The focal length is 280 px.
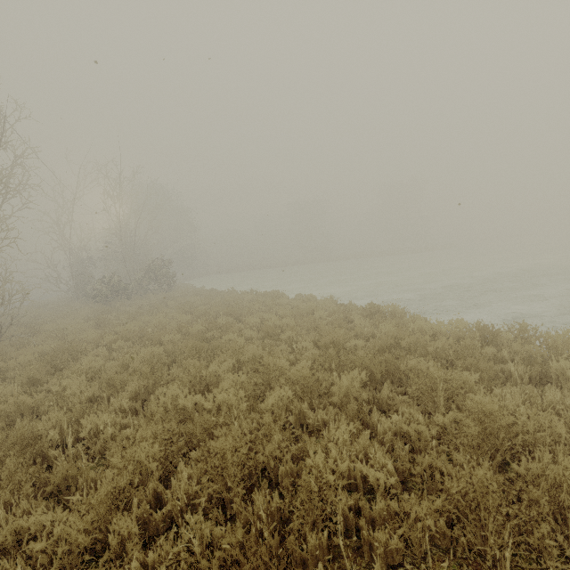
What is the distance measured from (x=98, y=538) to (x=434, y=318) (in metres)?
10.3

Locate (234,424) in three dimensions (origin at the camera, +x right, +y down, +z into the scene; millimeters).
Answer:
(-763, 2115, 4324)

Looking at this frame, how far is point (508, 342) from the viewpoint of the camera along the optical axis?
5.84 m

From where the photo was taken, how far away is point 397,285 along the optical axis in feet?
60.5

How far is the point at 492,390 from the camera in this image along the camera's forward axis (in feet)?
15.2

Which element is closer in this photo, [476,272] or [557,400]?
[557,400]

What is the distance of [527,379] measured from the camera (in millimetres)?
4691

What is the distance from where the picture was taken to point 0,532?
2.86 metres

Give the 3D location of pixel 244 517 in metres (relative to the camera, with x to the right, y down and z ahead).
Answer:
(-0.39, 2.25, 2.75)

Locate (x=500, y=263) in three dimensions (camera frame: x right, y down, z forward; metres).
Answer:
(18.84, -1.91, 24.97)

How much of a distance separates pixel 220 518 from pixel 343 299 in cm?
1319

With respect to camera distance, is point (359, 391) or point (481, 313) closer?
point (359, 391)

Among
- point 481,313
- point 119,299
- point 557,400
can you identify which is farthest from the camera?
point 119,299

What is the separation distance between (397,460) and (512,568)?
4.46ft

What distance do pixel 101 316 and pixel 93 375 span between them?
824 centimetres

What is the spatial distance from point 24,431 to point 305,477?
4148 millimetres

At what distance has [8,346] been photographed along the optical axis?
1038 cm

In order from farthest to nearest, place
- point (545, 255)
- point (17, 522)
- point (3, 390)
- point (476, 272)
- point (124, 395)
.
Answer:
point (545, 255)
point (476, 272)
point (3, 390)
point (124, 395)
point (17, 522)

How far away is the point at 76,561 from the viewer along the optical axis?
104 inches

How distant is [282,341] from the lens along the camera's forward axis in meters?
8.05

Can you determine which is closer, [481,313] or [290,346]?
[290,346]
